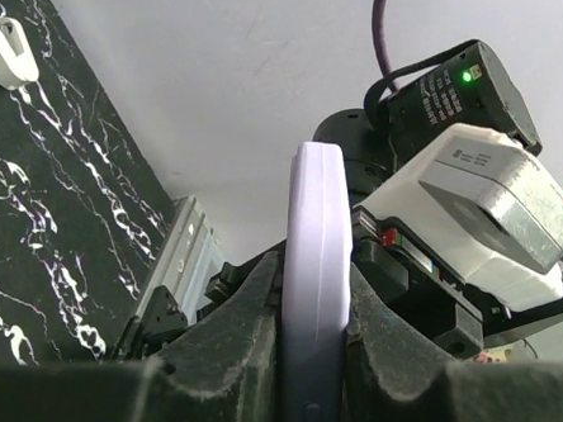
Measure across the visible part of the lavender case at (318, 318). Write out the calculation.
Physical size: about 1.2 cm
Endpoints: (281, 317), (348, 319)
Size in pixels = sqrt((348 - 281)^2 + (319 - 317)^2) = 67 px
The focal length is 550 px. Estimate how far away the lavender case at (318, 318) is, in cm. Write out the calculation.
Depth = focal length * physical size / size in pixels = 550 * 1.2 / 67 = 9.9 cm
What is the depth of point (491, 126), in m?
0.244
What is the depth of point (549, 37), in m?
0.670
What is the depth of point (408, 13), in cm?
66.5
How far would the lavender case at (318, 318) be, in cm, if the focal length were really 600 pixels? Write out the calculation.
Depth = focal length * physical size / size in pixels = 600 * 1.2 / 67 = 10.7 cm
